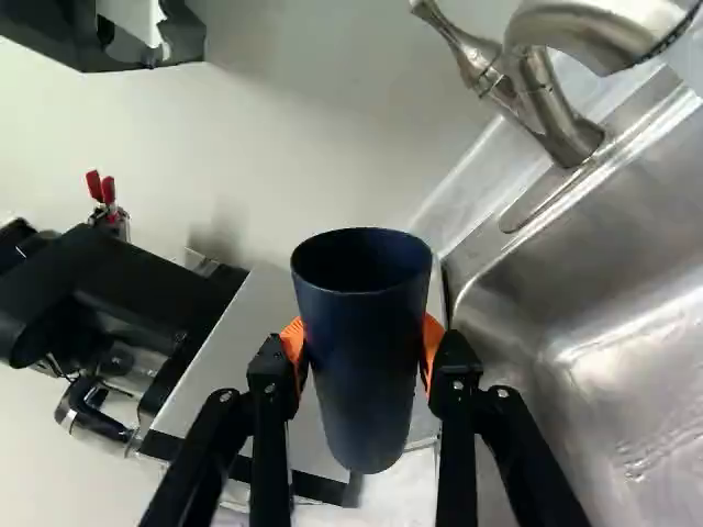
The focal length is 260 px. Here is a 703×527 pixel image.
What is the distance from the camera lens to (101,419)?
489 mm

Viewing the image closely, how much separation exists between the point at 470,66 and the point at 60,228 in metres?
1.059

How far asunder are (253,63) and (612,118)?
19.36 inches

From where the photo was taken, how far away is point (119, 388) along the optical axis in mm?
533

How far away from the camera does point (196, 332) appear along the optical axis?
455mm

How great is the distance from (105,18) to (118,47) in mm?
29

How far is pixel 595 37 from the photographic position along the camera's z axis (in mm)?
120

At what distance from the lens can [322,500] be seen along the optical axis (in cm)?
37.1

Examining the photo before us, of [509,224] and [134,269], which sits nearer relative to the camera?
[509,224]

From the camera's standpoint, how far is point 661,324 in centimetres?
33.5

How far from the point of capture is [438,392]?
12.5 cm

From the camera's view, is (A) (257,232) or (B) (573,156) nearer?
(B) (573,156)

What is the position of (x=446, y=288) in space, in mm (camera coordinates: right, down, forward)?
(153, 27, 472)

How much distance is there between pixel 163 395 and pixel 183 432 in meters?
0.076

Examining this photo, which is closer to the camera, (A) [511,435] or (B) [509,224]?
(A) [511,435]

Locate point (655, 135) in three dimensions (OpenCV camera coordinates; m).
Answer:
(0.304, -0.142, 0.260)

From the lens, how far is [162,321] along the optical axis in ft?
1.452

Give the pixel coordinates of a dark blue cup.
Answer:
(366, 373)
